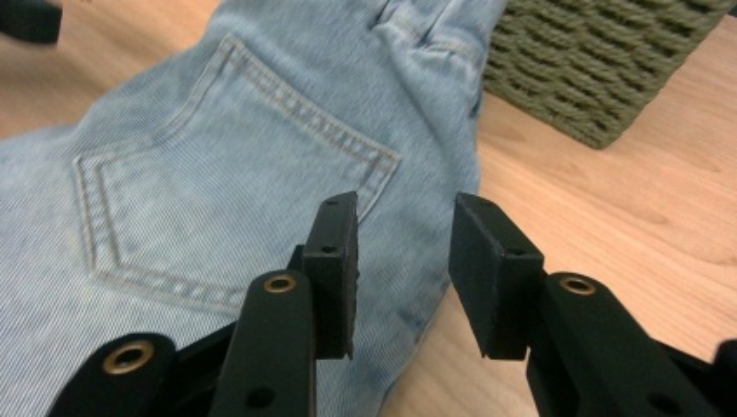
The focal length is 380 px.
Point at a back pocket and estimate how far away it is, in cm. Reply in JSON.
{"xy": [212, 219], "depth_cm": 13.4}
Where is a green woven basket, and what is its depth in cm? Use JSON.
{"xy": [586, 56], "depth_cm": 19.2}
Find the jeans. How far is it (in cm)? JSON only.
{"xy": [315, 105], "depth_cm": 16.0}
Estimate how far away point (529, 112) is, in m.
0.23
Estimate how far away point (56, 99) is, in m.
0.22
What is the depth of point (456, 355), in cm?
15.3
